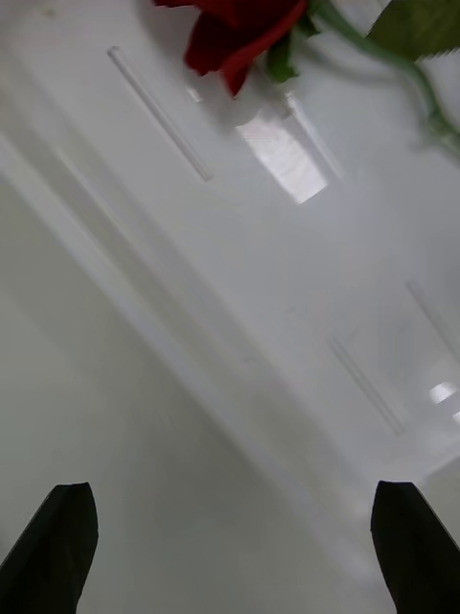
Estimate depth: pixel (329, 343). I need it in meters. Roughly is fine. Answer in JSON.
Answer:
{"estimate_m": 0.21}
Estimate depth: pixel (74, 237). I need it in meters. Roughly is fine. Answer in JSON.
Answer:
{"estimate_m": 0.20}
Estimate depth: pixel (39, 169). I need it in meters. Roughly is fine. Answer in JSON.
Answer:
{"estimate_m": 0.19}
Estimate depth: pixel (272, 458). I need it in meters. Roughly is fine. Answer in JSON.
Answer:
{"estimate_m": 0.23}
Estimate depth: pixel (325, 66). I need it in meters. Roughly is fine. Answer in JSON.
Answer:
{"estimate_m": 0.18}
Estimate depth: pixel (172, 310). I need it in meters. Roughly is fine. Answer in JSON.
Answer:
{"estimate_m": 0.21}
